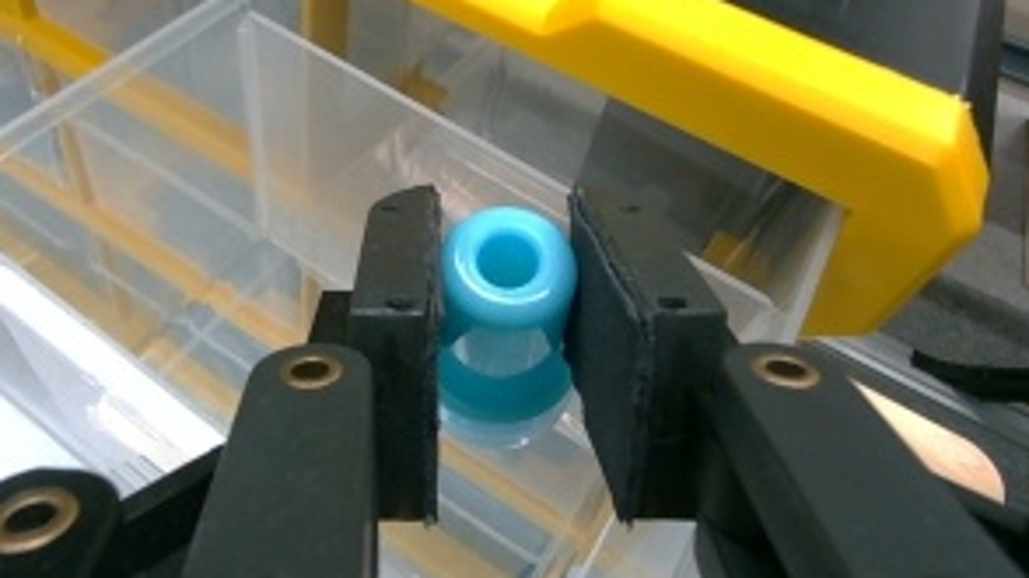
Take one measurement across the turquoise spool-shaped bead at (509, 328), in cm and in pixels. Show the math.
True size ≈ 3.4 cm
Endpoints: (509, 208), (509, 443)
Size in pixels = 443 − 208 = 235 px
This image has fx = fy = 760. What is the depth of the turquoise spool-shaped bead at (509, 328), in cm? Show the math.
Depth = focal length × true size / size in pixels = 760 × 3.4 / 235 = 11.0 cm
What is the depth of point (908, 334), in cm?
131.6
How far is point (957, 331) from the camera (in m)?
1.33
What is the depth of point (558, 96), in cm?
15.9
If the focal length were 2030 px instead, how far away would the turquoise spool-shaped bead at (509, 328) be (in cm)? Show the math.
Depth = focal length × true size / size in pixels = 2030 × 3.4 / 235 = 29.4 cm
